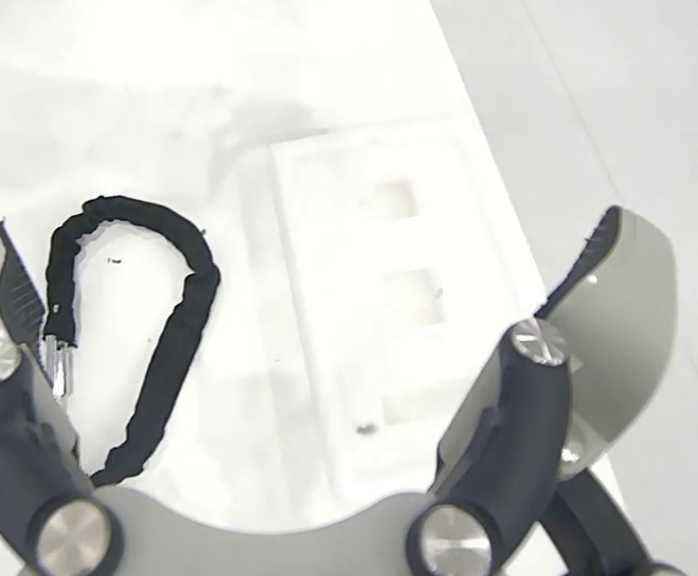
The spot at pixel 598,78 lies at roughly 53.3 inches from the camera.
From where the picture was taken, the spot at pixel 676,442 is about 46.5 inches away.
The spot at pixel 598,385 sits 3.5 inches from the camera.
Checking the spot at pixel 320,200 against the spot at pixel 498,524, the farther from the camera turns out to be the spot at pixel 320,200.
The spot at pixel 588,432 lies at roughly 3.4 inches from the camera.
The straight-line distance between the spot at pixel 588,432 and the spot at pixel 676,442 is 51.4 inches.
